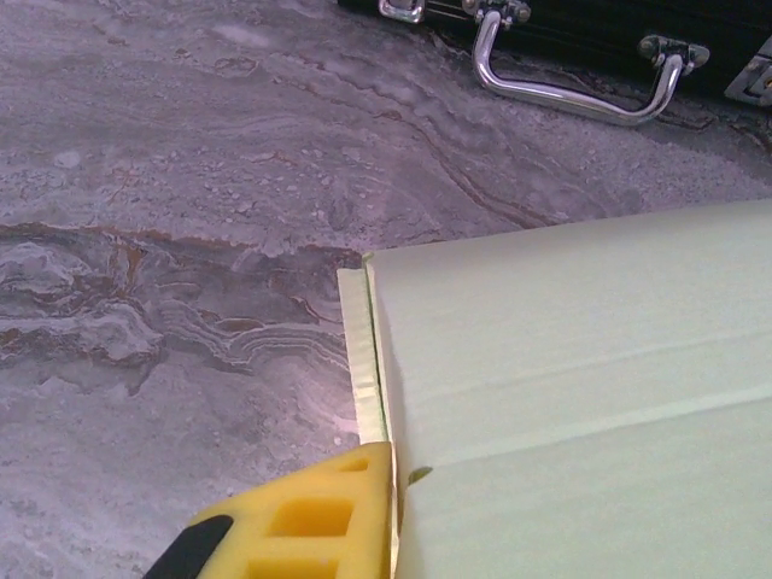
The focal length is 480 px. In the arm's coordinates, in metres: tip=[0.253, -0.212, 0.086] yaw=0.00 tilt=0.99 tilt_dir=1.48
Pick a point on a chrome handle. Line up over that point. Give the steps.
Chrome handle: at (567, 103)
Spot straight below the gripper: (369, 507)
Offset right in the image ~ 0.097 m
Offset up in the image ~ 0.195 m
Image right, in the arm's axes = (cos(yaw), sin(yaw)) = (cos(0.00), sin(0.00)) = (1.000, 0.000)
Image up, in the arm's axes = (-sin(yaw), cos(yaw)) = (0.000, 1.000)
Move = offset right * image right + offset up * image up = 0.097 * (1.000, 0.000) + 0.195 * (0.000, 1.000) = (0.097, 0.195) m
New position = tip + move = (0.253, -0.212) + (0.097, 0.195) = (0.350, -0.017) m
Distance to move = sqrt(0.097**2 + 0.195**2) = 0.218 m
Lined up before the move (within 0.02 m)? 0.218 >= 0.02, so no
